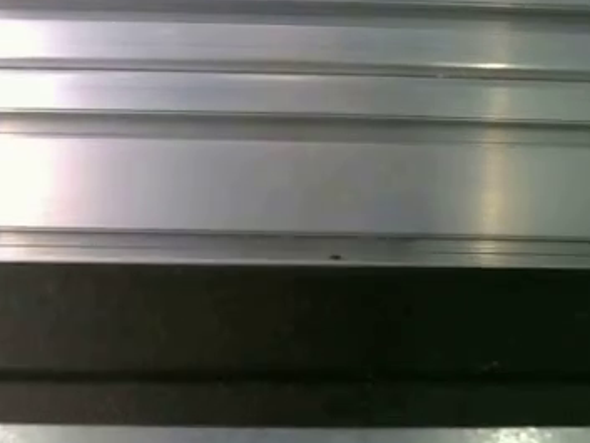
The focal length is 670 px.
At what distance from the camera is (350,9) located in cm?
22.9

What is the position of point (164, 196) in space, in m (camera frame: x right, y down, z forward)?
(-0.045, -0.008, 0.227)

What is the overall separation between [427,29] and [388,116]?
3.1 cm

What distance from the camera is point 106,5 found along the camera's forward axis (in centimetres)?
22.5

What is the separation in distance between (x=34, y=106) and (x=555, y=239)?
18.3cm

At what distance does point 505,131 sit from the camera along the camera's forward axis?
238 mm

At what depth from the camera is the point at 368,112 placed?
0.754 ft

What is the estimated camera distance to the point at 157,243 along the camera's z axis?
22.3 centimetres

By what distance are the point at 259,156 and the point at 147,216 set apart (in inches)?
1.72

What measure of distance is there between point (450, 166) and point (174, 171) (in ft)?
0.312

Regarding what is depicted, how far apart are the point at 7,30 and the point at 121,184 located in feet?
0.207

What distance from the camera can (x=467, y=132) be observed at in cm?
23.7

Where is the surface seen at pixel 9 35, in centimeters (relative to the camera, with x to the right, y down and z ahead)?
(-9.6, -6.2, 22.2)

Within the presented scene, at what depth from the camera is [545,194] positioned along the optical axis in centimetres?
23.4

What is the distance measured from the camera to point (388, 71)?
0.754ft

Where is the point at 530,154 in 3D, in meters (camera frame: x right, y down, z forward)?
(0.082, -0.023, 0.237)

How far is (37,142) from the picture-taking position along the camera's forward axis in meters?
0.225
